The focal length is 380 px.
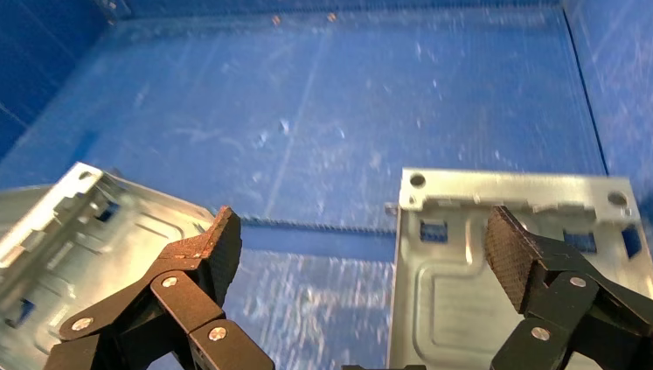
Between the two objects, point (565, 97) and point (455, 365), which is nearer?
point (455, 365)

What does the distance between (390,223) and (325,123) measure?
0.095 metres

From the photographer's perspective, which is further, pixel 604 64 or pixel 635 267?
pixel 604 64

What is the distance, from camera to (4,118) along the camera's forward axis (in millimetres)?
315

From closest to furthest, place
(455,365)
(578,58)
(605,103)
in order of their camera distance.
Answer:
(455,365)
(605,103)
(578,58)

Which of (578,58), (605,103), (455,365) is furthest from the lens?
(578,58)

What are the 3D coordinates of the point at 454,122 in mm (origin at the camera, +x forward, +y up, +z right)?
(256, 42, 86)

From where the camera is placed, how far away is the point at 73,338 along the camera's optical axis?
0.270 ft

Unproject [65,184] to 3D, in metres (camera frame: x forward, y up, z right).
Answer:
(0.245, 0.000, -0.166)

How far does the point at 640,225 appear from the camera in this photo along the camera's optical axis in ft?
0.544

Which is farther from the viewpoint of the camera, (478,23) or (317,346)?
(478,23)

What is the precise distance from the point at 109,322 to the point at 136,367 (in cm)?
1.7

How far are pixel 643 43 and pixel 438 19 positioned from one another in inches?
6.28

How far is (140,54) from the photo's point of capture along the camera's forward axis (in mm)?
369

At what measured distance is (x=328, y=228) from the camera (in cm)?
22.3

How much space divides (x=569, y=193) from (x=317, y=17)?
269 mm

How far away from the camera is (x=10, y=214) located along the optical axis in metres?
0.262

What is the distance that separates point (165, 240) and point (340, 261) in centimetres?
11.1

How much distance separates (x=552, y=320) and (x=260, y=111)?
0.822ft

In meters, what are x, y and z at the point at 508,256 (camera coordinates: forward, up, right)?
(0.129, -0.025, 0.063)

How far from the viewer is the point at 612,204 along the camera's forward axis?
177 millimetres

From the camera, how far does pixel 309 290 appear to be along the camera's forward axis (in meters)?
0.202

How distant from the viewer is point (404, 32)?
32.2 centimetres
